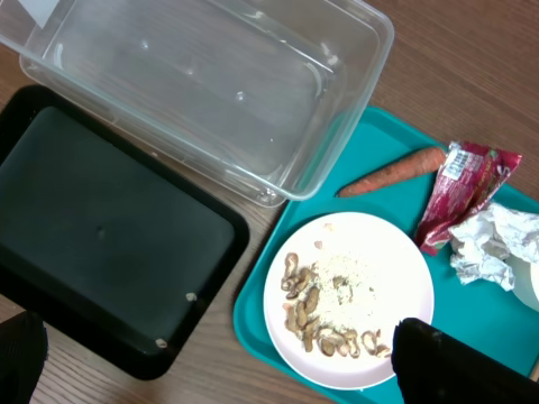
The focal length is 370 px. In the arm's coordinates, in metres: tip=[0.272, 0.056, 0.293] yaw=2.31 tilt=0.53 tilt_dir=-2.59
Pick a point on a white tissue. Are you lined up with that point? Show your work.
White tissue: at (501, 233)
Where the gripper would land: (189, 252)
Offset right in the picture ≈ 0.316 m
Offset up in the picture ≈ 0.022 m
Picture right, in the arm's axes = (cos(yaw), sin(yaw)) = (cos(2.31), sin(2.31)) = (-0.674, 0.739)
Picture up, in the arm's axes = (-sin(yaw), cos(yaw)) = (-0.739, -0.674)
Move = offset right × picture right + offset up × picture up = 0.316 × (-0.674, 0.739) + 0.022 × (-0.739, -0.674) = (-0.229, 0.219) m
Goal = tip + move = (0.272, 0.056) + (-0.229, 0.219) = (0.043, 0.275) m
Distance to move = √((-0.229)² + 0.219²) = 0.317 m
Lined up (within 0.02 m)? 0.317 ≥ 0.02, so no
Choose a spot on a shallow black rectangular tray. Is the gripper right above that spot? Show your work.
Shallow black rectangular tray: at (64, 218)
Where the gripper would land: (189, 252)
Offset right in the picture ≈ -0.130 m
Offset up in the picture ≈ 0.035 m
Picture right, in the arm's axes = (cos(yaw), sin(yaw)) = (cos(2.31), sin(2.31)) = (-0.674, 0.739)
Picture up, in the arm's axes = (-sin(yaw), cos(yaw)) = (-0.739, -0.674)
Move = offset right × picture right + offset up × picture up = -0.130 × (-0.674, 0.739) + 0.035 × (-0.739, -0.674) = (0.062, -0.120) m
Goal = tip + move = (0.272, 0.056) + (0.062, -0.120) = (0.334, -0.064) m
Distance to move = √(0.062² + (-0.120)²) = 0.135 m
Lined up (within 0.02 m)? 0.135 ≥ 0.02, so no
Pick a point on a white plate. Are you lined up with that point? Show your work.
White plate: at (371, 240)
Where the gripper would land: (189, 252)
Offset right in the picture ≈ 0.198 m
Offset up in the picture ≈ 0.013 m
Picture right, in the arm's axes = (cos(yaw), sin(yaw)) = (cos(2.31), sin(2.31)) = (-0.674, 0.739)
Picture up, in the arm's axes = (-sin(yaw), cos(yaw)) = (-0.739, -0.674)
Move = offset right × picture right + offset up × picture up = 0.198 × (-0.674, 0.739) + 0.013 × (-0.739, -0.674) = (-0.143, 0.138) m
Goal = tip + move = (0.272, 0.056) + (-0.143, 0.138) = (0.129, 0.194) m
Distance to move = √((-0.143)² + 0.138²) = 0.199 m
Lined up (within 0.02 m)? 0.199 ≥ 0.02, so no
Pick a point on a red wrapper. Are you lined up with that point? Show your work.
Red wrapper: at (478, 167)
Where the gripper would land: (189, 252)
Offset right in the picture ≈ 0.314 m
Offset up in the picture ≈ 0.094 m
Picture right, in the arm's axes = (cos(yaw), sin(yaw)) = (cos(2.31), sin(2.31)) = (-0.674, 0.739)
Picture up, in the arm's axes = (-sin(yaw), cos(yaw)) = (-0.739, -0.674)
Move = offset right × picture right + offset up × picture up = 0.314 × (-0.674, 0.739) + 0.094 × (-0.739, -0.674) = (-0.281, 0.169) m
Goal = tip + move = (0.272, 0.056) + (-0.281, 0.169) = (-0.009, 0.225) m
Distance to move = √((-0.281)² + 0.169²) = 0.328 m
Lined up (within 0.02 m)? 0.328 ≥ 0.02, so no
